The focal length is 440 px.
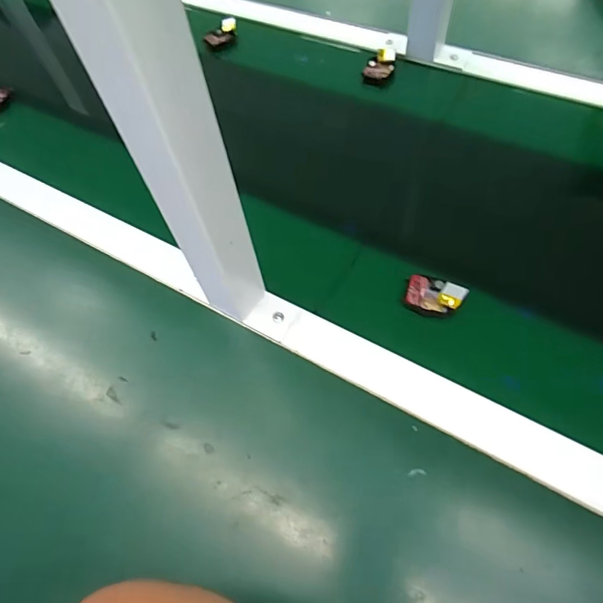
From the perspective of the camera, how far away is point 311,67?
0.629 meters

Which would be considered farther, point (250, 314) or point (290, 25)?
point (290, 25)

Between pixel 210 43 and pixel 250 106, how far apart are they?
0.326ft

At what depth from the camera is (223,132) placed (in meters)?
0.685

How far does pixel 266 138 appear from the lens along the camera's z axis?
26.99 inches

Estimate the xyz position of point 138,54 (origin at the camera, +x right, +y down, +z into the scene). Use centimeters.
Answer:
(-7.2, -10.9, 19.5)

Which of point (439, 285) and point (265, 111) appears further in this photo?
point (265, 111)

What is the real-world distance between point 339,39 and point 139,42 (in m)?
0.514

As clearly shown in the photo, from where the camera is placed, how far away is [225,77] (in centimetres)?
64.1

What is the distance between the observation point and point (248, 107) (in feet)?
2.169

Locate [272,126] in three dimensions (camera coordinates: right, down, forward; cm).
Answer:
(-4.5, -26.8, 67.3)

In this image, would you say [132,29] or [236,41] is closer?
[132,29]

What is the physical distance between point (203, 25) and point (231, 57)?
6.7 cm

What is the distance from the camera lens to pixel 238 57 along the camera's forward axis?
2.112 feet

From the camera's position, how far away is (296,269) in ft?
1.422

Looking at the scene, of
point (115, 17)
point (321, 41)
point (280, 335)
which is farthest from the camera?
point (321, 41)

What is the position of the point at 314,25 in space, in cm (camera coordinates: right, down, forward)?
(1.8, -39.4, 62.9)

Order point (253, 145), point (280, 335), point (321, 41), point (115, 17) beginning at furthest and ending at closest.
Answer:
point (253, 145)
point (321, 41)
point (280, 335)
point (115, 17)

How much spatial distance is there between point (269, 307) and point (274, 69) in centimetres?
40.5

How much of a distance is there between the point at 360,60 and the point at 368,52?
0.014 metres

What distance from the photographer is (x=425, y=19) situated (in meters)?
0.548

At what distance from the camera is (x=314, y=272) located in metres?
0.434

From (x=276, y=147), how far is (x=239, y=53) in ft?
0.458
